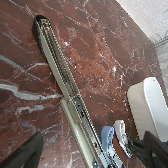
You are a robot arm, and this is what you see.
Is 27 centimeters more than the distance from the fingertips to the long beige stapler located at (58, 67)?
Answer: yes
